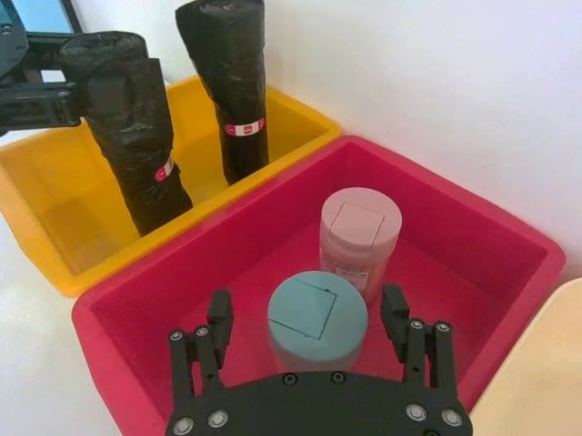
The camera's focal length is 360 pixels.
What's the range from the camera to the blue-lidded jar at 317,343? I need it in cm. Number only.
16.4
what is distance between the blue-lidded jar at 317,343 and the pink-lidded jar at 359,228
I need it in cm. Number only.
7.7
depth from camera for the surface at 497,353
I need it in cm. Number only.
17.1
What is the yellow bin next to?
The yellow bin is next to a pinkish-red bin.
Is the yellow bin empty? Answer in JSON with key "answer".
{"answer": "no"}
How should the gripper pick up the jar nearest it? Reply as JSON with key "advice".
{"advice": "Center the fingers on either side of the jar, close them gently, then lift straight up clear of the bin walls."}
